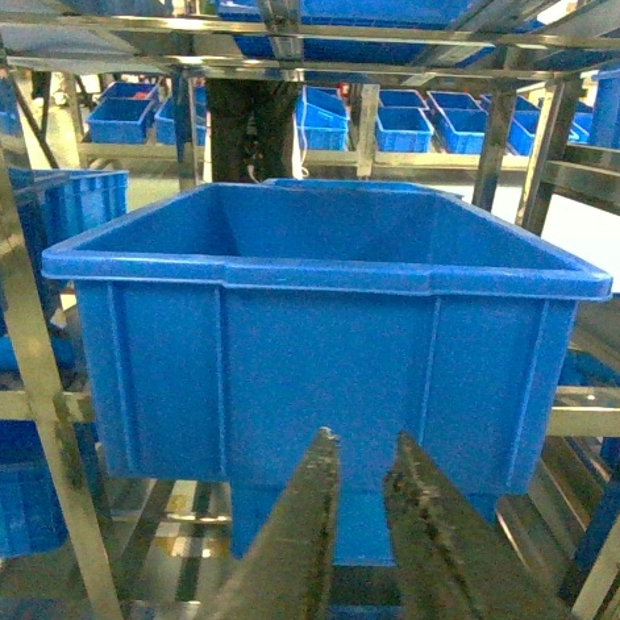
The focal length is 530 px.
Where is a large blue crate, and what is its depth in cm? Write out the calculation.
Pixel: (319, 302)
Opposite edges: (84, 336), (564, 347)
Span in pixels = √((564 − 84)² + (347 − 336)²) = 480 px
Real span ≈ 30.4 cm
Depth = focal length × real span / span in pixels = 530 × 30.4 / 480 = 33.6 cm
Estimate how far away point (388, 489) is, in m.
0.092
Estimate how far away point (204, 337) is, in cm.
33.2
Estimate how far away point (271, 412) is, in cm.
35.3
